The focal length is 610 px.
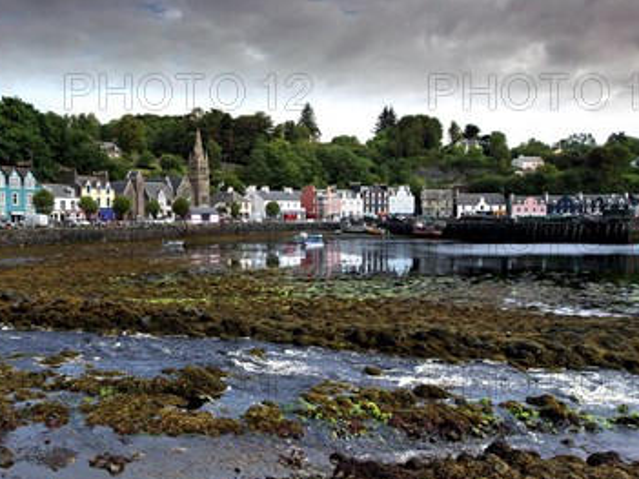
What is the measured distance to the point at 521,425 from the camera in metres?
11.8

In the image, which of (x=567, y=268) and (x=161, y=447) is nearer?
(x=161, y=447)

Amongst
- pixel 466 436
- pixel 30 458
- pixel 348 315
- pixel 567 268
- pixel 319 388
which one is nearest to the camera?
pixel 30 458

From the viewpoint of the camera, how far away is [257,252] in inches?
2456

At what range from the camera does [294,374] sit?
579 inches

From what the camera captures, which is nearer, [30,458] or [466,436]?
[30,458]

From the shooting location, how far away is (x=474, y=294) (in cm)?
3104

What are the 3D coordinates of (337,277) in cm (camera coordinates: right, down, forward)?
(105, 244, 3813)

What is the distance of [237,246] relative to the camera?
234 feet

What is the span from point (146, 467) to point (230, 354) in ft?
25.4

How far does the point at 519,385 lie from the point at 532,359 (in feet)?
7.61

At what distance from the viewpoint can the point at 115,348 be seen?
16660 millimetres

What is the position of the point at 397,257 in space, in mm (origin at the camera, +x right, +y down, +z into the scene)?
(7001, 1802, 57098)

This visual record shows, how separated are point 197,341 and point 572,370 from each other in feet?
33.8

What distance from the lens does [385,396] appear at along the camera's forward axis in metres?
12.7

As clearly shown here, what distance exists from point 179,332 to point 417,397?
29.3ft

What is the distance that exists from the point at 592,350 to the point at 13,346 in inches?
637

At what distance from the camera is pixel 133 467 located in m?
8.81

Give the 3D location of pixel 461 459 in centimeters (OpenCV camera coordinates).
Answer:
(216, 340, 944)

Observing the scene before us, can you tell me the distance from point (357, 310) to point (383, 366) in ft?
27.3

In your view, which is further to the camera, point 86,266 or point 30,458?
point 86,266

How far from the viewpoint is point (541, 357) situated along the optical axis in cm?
1686

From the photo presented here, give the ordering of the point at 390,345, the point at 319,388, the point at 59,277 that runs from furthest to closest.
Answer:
the point at 59,277 > the point at 390,345 > the point at 319,388
